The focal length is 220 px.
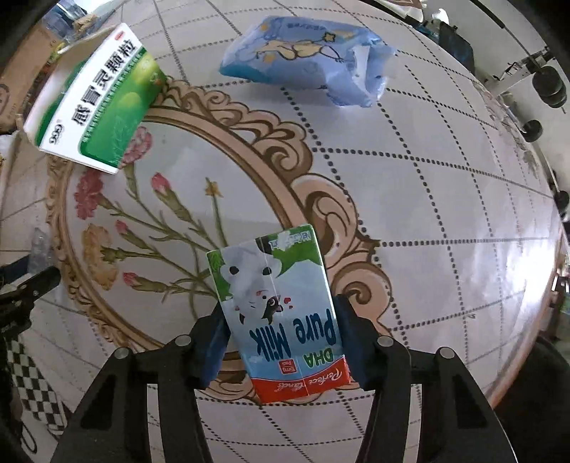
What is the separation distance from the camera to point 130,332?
13.5 cm

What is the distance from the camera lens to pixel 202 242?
14.0 cm

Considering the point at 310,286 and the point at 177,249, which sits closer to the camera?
the point at 310,286

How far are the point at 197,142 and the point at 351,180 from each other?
0.113 metres

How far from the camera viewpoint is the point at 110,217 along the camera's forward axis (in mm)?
139

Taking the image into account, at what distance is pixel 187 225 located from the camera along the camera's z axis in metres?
0.141

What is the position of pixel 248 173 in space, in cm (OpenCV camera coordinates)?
(-2.3, -4.5, 14.2)

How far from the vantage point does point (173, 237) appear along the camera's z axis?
14.0 cm

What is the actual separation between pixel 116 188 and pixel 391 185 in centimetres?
21.3

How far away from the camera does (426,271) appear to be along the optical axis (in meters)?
0.139

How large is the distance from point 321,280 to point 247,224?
0.226ft

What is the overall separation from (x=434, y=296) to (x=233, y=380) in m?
0.165

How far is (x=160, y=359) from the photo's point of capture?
6.2 cm

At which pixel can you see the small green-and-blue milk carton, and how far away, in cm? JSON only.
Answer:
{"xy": [278, 310], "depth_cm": 9.0}

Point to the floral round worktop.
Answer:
(445,199)

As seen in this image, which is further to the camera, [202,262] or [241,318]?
[202,262]

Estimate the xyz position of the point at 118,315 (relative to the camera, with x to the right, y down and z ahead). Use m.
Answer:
(-0.134, 0.060, 0.136)

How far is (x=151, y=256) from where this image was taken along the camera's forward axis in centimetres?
13.9

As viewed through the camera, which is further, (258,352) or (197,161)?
(197,161)
